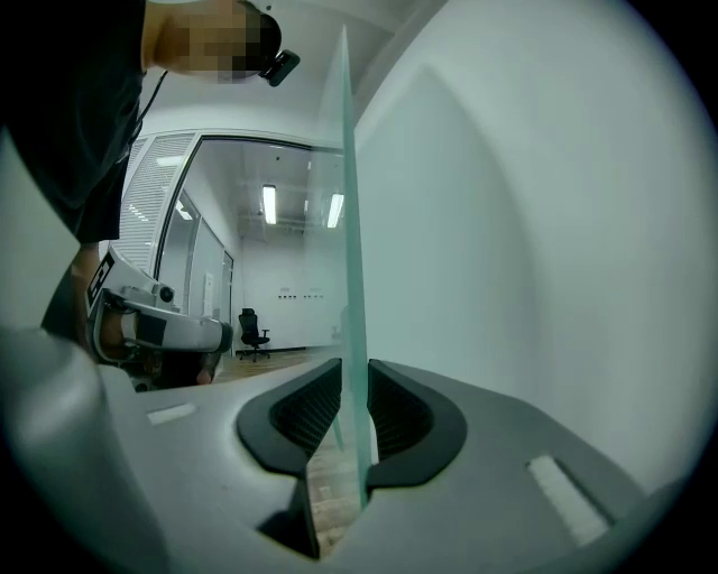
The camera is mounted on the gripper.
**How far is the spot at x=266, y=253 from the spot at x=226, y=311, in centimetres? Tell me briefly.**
The distance of the spot at x=266, y=253 from the spot at x=226, y=311 is about 147.9 centimetres.

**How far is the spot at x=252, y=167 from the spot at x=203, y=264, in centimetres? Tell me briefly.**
The distance of the spot at x=252, y=167 from the spot at x=203, y=264 is about 163.0 centimetres.

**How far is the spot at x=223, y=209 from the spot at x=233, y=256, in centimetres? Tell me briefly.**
The distance of the spot at x=223, y=209 from the spot at x=233, y=256 is about 115.6 centimetres.

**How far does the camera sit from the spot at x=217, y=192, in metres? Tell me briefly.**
The camera sees the spot at x=217, y=192 at a depth of 1.711 metres.

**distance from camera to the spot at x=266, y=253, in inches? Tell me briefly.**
The z-distance from the camera to the spot at x=266, y=253 is 135.4 inches.

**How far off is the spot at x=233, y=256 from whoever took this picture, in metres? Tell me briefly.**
The distance from the camera to the spot at x=233, y=256 is 2.958 metres.

